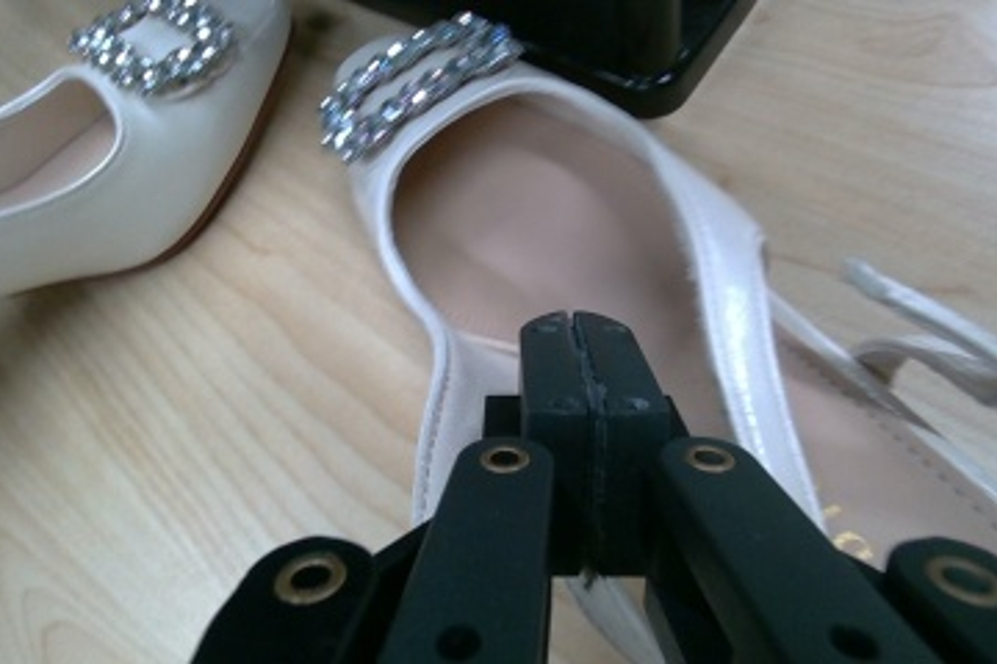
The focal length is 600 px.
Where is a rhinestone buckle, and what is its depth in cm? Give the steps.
Position in the image: (175, 76)
Opposite edges: (70, 48), (231, 48)
Size in the image = 231 - 70 = 161 px
True size ~ 5.5 cm
Distance = focal length * true size / size in the image = 600 * 5.5 / 161 = 20.5 cm
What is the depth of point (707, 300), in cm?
10.8
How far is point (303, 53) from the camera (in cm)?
23.9
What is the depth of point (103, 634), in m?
0.176
